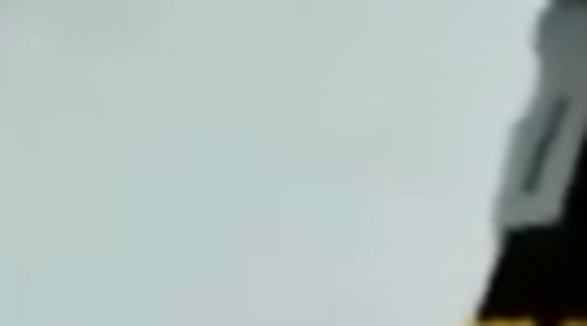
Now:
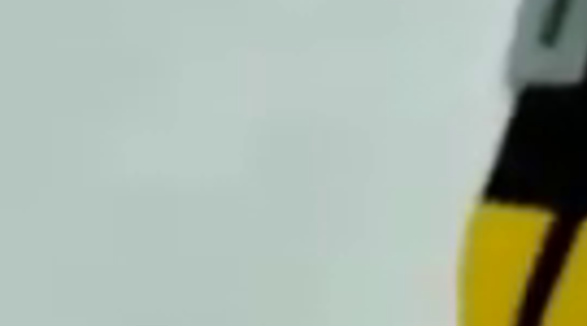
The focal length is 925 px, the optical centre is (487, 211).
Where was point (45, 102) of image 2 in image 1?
[126, 258]
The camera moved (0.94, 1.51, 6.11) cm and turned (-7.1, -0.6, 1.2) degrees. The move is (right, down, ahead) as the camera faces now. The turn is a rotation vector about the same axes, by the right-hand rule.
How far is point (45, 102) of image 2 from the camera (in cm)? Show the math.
Same point in image 1: (126, 258)
Lens distortion: too large to triangulate
Estimated depth ≈ 27.7 cm
